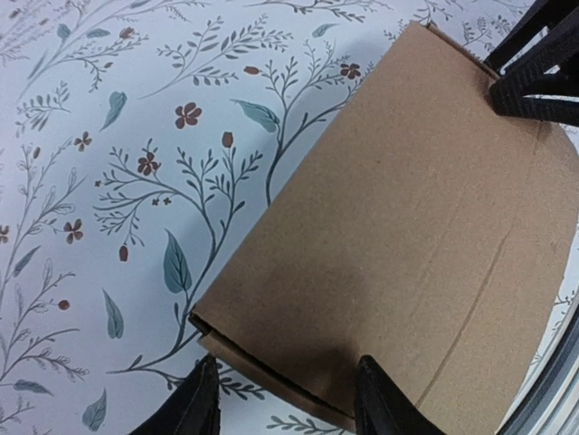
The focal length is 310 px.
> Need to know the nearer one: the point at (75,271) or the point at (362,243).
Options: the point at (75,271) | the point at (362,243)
the point at (362,243)
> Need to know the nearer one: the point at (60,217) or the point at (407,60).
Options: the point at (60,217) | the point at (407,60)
the point at (407,60)
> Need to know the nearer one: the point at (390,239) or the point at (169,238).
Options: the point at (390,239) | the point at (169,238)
the point at (390,239)
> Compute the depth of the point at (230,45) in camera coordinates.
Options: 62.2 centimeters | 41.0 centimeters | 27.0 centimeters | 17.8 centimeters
17.8 centimeters
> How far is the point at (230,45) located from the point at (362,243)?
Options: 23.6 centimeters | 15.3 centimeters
15.3 centimeters
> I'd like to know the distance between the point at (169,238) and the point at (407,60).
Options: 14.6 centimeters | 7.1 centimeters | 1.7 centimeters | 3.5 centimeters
14.6 centimeters
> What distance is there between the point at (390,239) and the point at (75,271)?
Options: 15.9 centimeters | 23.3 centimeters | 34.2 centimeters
15.9 centimeters
